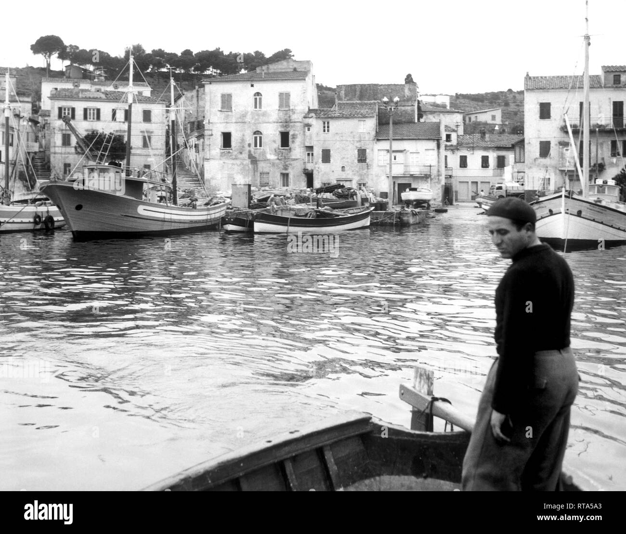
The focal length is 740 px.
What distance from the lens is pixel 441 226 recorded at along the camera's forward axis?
41.3 meters

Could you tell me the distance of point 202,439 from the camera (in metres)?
7.01

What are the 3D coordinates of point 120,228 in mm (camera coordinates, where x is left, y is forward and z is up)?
(8963, 34500, 1795)

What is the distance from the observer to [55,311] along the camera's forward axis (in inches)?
529

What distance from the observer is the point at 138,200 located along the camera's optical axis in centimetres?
3453

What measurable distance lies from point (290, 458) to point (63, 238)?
3094 cm

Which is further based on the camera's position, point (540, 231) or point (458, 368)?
point (540, 231)

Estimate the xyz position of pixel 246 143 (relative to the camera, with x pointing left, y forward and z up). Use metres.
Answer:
(5.20, 57.75, 9.61)

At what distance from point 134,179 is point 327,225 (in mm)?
9717

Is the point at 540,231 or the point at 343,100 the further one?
the point at 343,100

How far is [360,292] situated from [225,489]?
470 inches

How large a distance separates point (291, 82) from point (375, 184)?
33.6 ft

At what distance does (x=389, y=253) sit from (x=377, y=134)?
112 feet

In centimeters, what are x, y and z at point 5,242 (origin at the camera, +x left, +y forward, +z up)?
(1245, 2994, 97)

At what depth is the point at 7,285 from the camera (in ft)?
56.0

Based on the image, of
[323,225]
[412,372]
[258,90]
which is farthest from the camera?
[258,90]

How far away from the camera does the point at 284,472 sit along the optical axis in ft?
14.9

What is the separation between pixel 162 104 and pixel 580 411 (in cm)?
6178

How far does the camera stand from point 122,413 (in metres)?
7.65

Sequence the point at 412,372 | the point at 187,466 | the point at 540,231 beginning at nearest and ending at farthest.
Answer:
the point at 187,466
the point at 412,372
the point at 540,231

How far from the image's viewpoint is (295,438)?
4.58 m

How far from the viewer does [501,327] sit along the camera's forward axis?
151 inches

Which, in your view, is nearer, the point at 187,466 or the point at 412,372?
the point at 187,466
